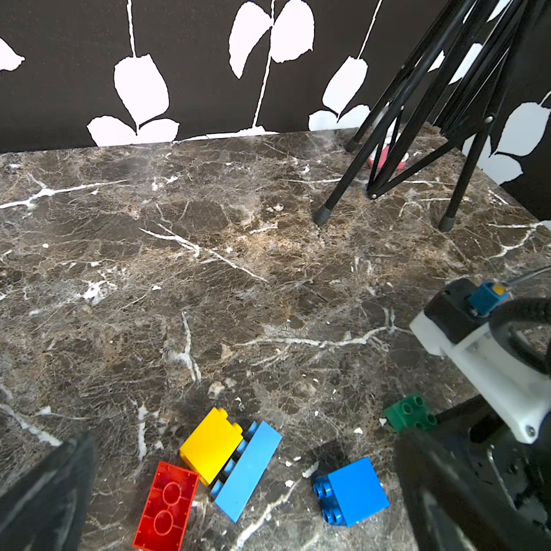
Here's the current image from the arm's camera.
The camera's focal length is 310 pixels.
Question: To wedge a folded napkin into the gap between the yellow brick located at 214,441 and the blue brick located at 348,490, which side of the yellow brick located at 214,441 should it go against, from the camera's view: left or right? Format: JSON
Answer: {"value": "right"}

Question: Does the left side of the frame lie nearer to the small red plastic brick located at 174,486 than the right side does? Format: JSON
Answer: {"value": "yes"}

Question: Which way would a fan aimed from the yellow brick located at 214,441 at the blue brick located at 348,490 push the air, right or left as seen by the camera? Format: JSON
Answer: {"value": "right"}

